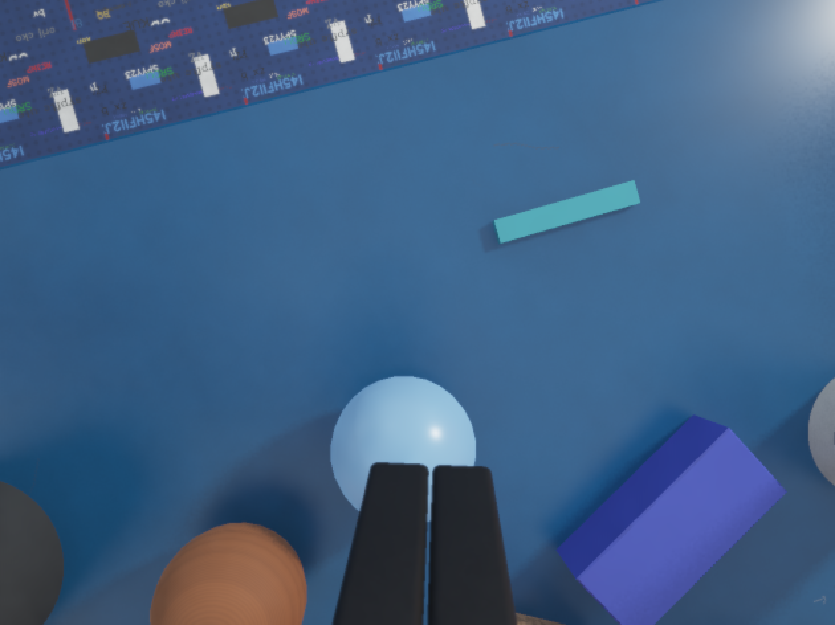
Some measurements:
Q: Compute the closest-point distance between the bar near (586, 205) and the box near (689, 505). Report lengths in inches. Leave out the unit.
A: 4.0
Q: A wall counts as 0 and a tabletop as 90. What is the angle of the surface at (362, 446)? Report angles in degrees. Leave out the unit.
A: 53
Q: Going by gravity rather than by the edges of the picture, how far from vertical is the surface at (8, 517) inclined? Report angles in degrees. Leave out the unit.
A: 3
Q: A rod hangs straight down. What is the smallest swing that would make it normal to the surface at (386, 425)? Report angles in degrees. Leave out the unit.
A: 36
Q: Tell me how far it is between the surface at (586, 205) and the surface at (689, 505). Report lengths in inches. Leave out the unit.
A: 5.3
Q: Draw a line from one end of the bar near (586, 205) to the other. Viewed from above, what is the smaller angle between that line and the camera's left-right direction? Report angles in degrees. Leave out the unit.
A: 16
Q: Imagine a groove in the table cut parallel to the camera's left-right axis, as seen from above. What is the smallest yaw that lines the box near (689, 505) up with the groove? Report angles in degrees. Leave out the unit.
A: 43
